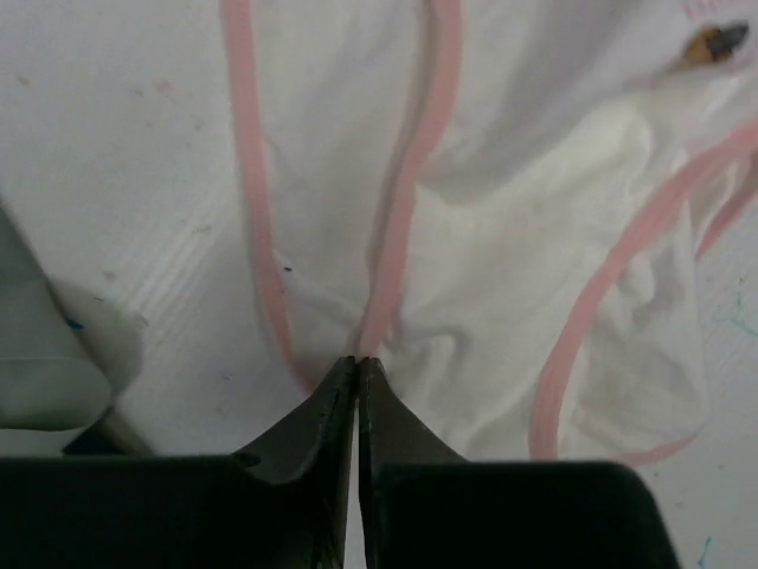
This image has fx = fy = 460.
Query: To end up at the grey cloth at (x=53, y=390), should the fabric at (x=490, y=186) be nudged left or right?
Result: Left.
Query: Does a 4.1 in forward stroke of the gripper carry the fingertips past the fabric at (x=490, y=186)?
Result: Yes.
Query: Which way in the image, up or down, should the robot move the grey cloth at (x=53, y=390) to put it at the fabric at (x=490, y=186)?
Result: Up.
